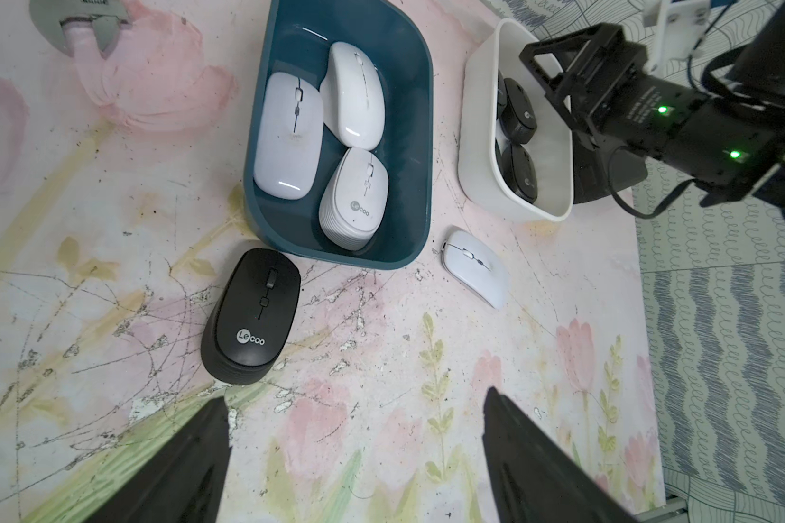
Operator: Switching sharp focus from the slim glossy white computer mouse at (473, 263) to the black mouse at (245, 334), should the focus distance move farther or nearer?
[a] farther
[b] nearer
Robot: [b] nearer
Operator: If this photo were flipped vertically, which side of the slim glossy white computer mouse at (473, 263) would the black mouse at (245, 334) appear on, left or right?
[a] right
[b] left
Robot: [b] left
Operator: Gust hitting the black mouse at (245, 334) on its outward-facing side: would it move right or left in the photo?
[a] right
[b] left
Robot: [a] right
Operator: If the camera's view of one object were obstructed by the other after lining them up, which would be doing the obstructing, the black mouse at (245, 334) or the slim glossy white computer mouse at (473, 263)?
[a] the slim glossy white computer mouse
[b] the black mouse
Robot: [b] the black mouse
